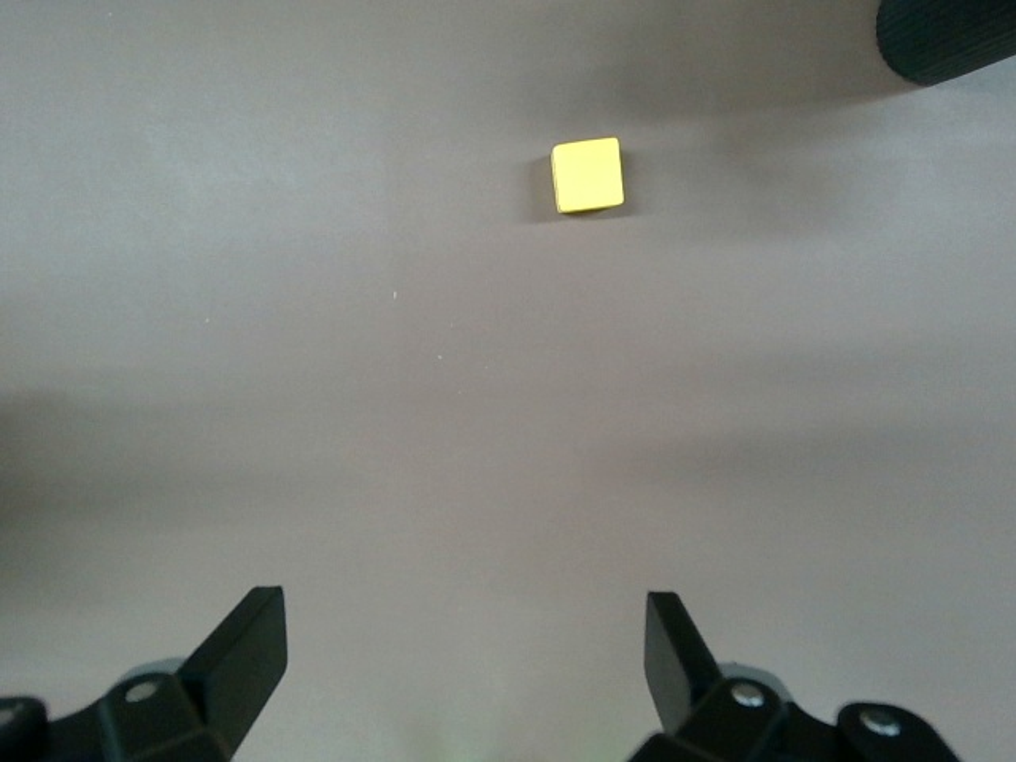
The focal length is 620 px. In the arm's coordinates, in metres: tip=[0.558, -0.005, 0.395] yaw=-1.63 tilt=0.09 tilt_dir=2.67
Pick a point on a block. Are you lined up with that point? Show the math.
Block: pixel (588, 165)
Going straight down, the gripper lands at: (511, 361)
Offset right in the image ≈ 0.062 m
Offset up in the image ≈ 0.159 m
Image right, in the arm's axes = (cos(yaw), sin(yaw)) = (cos(-1.63), sin(-1.63)) = (-0.059, -0.998)
Image up, in the arm's axes = (-sin(yaw), cos(yaw)) = (0.998, -0.059)
Move = offset right × image right + offset up × image up = 0.062 × (-0.059, -0.998) + 0.159 × (0.998, -0.059) = (0.155, -0.071) m
Goal = tip + move = (0.558, -0.005) + (0.155, -0.071) = (0.713, -0.076) m
Distance to move = √(0.155² + (-0.071)²) = 0.170 m
Lined up (within 0.02 m)? 0.170 ≥ 0.02, so no
